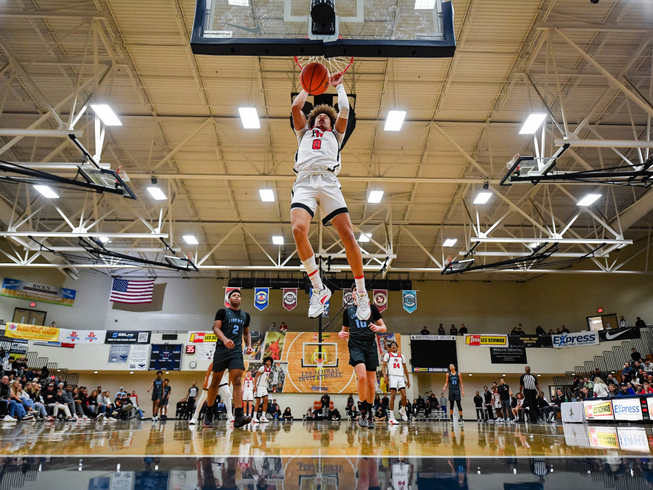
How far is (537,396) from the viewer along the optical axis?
17652 mm

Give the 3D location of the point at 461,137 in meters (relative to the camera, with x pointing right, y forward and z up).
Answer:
(4.60, 15.42, 3.65)

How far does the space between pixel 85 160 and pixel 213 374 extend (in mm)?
7993

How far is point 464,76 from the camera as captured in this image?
12758 mm

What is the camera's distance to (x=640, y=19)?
11203mm

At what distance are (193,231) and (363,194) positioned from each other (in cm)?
903

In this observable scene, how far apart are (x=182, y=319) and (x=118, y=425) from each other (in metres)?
20.0

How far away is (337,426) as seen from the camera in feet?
28.4

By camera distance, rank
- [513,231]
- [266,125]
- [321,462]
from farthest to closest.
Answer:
[513,231] > [266,125] > [321,462]

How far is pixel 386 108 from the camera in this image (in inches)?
549

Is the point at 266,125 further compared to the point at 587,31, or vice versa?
the point at 266,125

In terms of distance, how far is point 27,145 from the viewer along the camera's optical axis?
16.0 meters

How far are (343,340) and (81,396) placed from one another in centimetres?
1213

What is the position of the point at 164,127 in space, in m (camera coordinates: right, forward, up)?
(-5.35, 15.12, 3.90)

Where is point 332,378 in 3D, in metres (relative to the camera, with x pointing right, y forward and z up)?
(0.31, 23.14, -6.77)

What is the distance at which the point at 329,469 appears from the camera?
7.24 feet

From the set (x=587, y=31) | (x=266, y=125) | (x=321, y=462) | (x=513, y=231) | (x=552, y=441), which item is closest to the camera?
(x=321, y=462)

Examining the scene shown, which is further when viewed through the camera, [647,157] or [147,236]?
[147,236]

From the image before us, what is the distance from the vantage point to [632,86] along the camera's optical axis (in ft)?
41.3

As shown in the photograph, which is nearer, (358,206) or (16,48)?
(16,48)

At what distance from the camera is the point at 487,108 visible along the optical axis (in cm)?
1408

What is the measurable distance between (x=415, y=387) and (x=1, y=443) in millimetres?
23193

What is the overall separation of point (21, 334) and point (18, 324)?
53 centimetres
